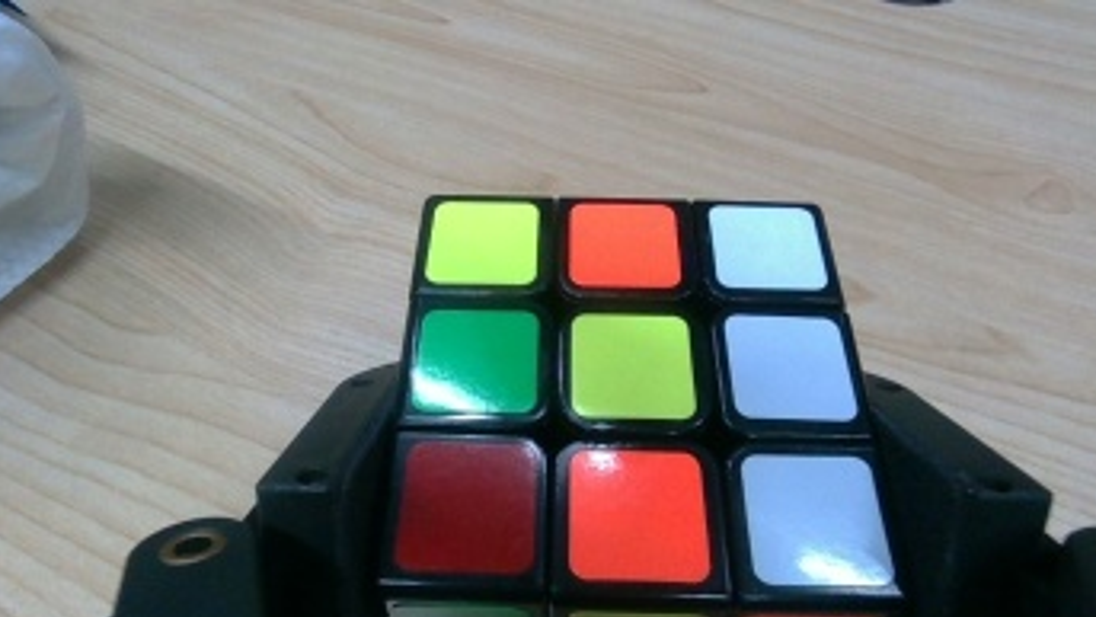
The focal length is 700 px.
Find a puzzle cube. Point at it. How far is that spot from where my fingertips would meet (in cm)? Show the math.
Where the fingertips would meet: pixel (600, 423), depth ≈ 11.2 cm
Puzzle cube: pixel (634, 385), depth ≈ 7.2 cm
Forward = object depth − fingertip depth = 7.2 − 11.2 = -4.0 cm
Right of the fingertips ≈ 0.0 cm
Down from the fingertips ≈ -0.6 cm
Distance = √(forward² + right² + down²) = √((-4.0)² + 0.0² + (-0.6)²) = 4.0 cm
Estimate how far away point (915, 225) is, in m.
0.19
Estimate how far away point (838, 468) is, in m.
0.07
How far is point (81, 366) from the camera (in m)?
0.17
